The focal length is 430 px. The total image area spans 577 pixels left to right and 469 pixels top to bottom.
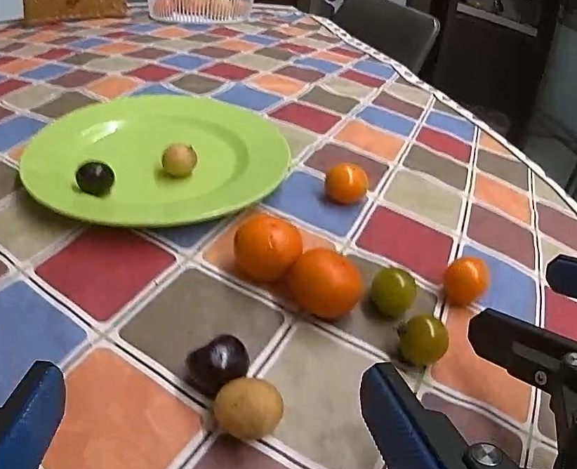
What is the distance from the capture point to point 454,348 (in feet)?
0.781

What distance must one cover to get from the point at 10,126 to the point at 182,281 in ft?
0.998

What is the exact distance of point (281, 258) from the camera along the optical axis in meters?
0.239

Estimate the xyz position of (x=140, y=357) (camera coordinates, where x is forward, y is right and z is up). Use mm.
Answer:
(199, -72, -61)

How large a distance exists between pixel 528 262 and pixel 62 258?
351 mm

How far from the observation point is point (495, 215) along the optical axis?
1.223 feet

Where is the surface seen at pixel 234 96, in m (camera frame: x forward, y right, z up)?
(0.491, -0.061, 0.163)

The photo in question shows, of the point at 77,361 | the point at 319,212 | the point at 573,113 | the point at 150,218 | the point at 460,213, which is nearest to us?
the point at 77,361

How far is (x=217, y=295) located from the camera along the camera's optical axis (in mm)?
241

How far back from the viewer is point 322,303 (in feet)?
0.734

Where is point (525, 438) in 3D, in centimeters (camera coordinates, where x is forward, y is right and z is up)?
(19.3, 13.6, -10.7)

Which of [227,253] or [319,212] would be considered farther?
[319,212]

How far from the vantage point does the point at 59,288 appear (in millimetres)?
223

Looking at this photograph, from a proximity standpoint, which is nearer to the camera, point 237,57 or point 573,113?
point 237,57

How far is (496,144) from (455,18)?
1.767 m

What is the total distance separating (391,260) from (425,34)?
60.7 cm

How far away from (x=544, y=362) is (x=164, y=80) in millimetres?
521

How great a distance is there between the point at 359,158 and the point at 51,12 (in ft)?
2.780

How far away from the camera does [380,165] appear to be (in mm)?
403

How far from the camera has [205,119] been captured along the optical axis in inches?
15.65

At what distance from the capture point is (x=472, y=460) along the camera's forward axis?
7.2cm

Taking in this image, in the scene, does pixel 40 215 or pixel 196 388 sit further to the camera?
pixel 40 215

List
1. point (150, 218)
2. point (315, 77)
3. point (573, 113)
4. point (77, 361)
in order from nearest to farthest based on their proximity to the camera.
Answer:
point (77, 361) < point (150, 218) < point (315, 77) < point (573, 113)
